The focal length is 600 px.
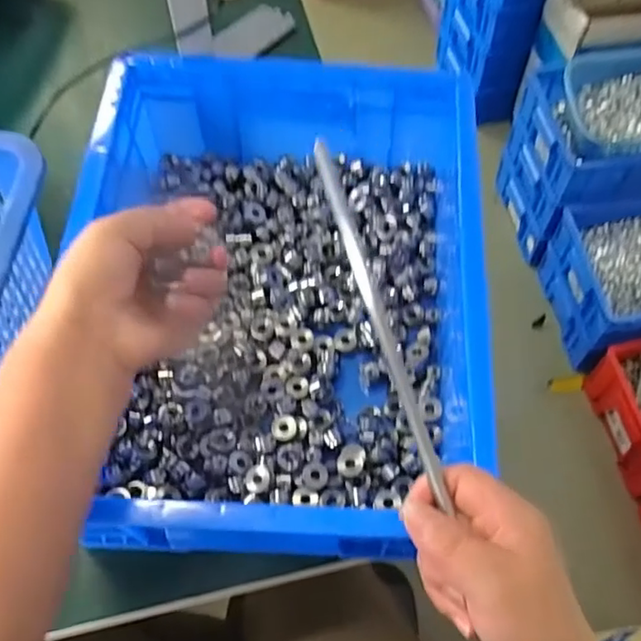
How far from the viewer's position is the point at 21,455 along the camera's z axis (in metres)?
0.29

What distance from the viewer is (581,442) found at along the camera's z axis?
1.31 m

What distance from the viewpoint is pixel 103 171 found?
1.690 feet

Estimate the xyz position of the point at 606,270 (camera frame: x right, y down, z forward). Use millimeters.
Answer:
(641, -99, 1360)

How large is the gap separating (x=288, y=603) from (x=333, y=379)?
26.6 centimetres

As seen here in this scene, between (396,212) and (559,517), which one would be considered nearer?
(396,212)

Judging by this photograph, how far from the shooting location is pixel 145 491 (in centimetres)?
45.0

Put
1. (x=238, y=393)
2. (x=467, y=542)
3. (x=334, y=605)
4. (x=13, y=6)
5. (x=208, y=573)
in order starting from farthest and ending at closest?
(x=13, y=6) > (x=334, y=605) > (x=238, y=393) > (x=208, y=573) > (x=467, y=542)

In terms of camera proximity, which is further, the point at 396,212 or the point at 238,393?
the point at 396,212

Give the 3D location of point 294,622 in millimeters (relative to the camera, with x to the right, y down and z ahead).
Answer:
(-27, 319, 581)

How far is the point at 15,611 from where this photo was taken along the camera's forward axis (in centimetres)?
27.1

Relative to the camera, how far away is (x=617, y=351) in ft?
4.28

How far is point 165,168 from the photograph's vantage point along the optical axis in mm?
625

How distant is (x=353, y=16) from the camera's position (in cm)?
249.5

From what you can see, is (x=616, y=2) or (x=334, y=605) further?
(x=616, y=2)

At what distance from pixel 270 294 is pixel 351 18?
2238 millimetres

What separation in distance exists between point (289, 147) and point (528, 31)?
4.439 ft

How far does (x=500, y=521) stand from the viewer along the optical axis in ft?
0.93

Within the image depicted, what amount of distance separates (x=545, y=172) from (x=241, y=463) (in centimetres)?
127.6

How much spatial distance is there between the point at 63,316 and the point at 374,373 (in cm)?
25.3

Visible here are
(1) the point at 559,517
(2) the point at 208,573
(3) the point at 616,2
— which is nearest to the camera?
(2) the point at 208,573

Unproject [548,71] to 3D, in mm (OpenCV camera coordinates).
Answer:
(547, -565, 1549)

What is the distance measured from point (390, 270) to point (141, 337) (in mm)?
265
